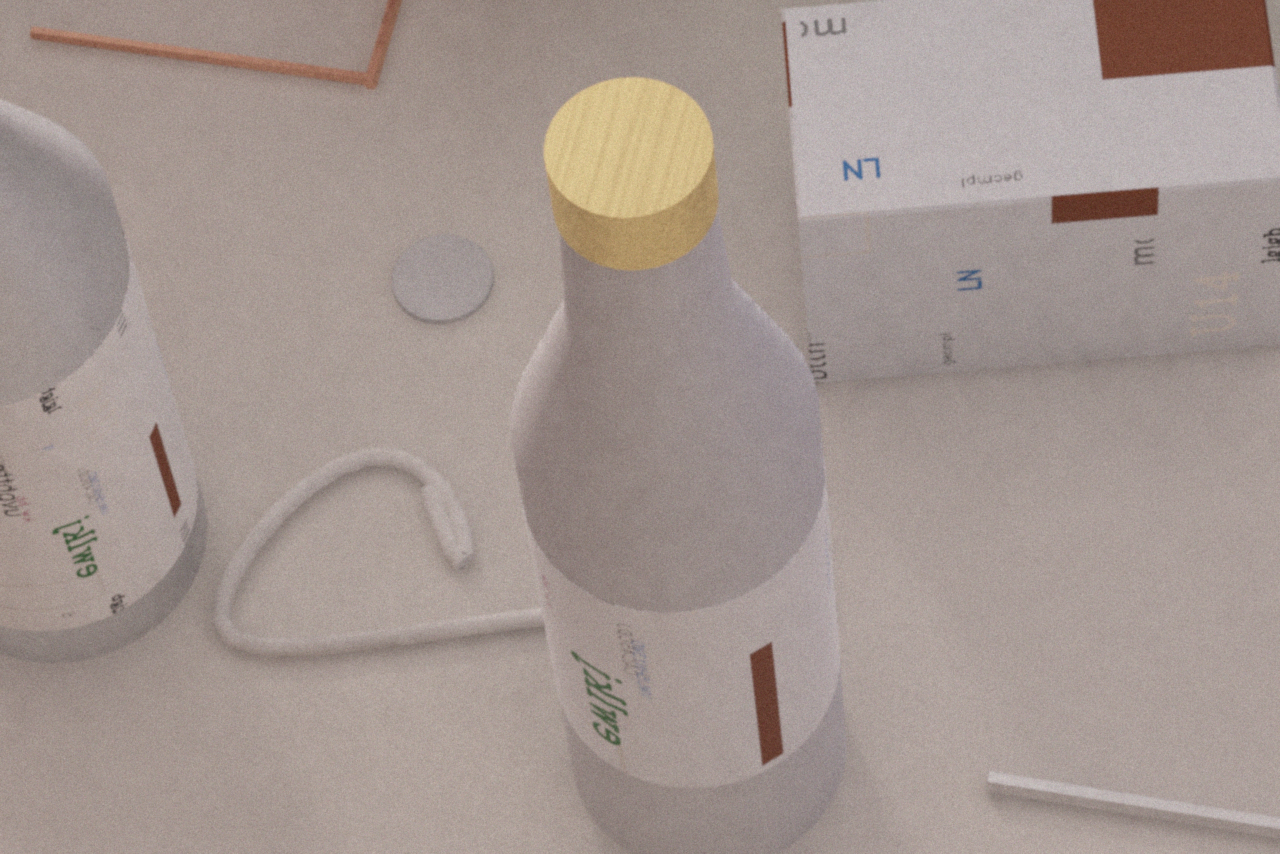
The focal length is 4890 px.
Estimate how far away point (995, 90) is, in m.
1.062
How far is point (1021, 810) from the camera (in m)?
1.048
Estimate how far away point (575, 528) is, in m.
0.931
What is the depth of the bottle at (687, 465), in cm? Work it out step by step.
Actual size ~ 5.9 cm
Edge pixels: (518, 481), (822, 454)
Size in pixels = sqrt((822 - 518)**2 + (481 - 454)**2) = 305 px
Distance from the camera = focal length * actual size / size in pixels = 4890 * 5.9 / 305 = 94.6 cm
